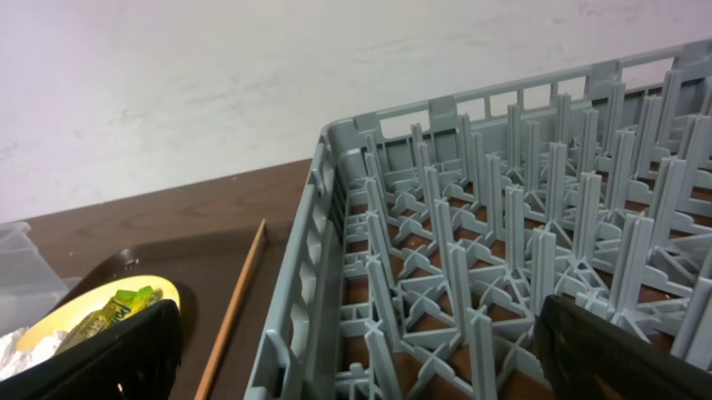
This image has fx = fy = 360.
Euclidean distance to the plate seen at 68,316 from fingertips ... 41.9cm.
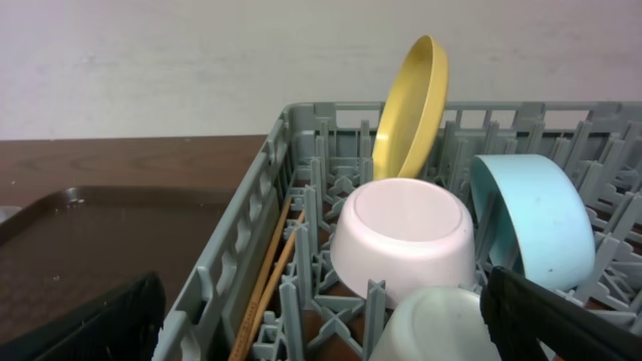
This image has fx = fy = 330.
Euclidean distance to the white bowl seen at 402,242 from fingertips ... 13.8cm.
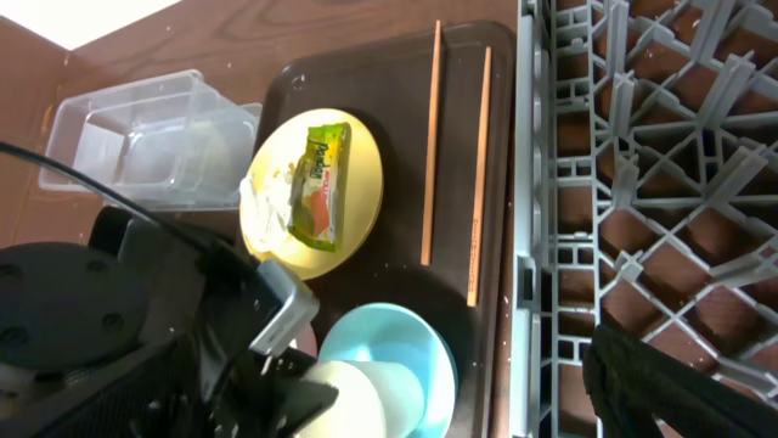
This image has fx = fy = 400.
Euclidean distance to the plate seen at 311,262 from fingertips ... 31.3cm.
